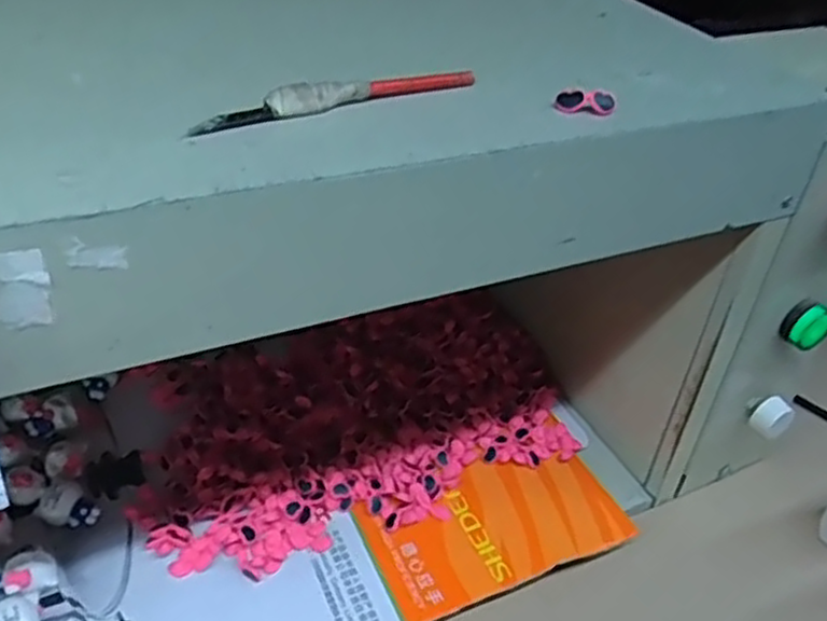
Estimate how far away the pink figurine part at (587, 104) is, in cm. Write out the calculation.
Opposite edges: (554, 99), (615, 104)
Physical size across the view: about 2.4 cm
Apparent size = sqrt((615 - 554)^2 + (104 - 99)^2) = 61 px
Focal length: about 790 px
Distance = focal length * physical size / apparent size = 790 * 2.4 / 61 = 31.1 cm
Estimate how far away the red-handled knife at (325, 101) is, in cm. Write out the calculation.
Opposite edges: (187, 130), (475, 77)
Physical size across the view: about 11.1 cm
Apparent size = sqrt((475 - 187)^2 + (130 - 77)^2) = 293 px
Distance = focal length * physical size / apparent size = 790 * 11.1 / 293 = 29.9 cm
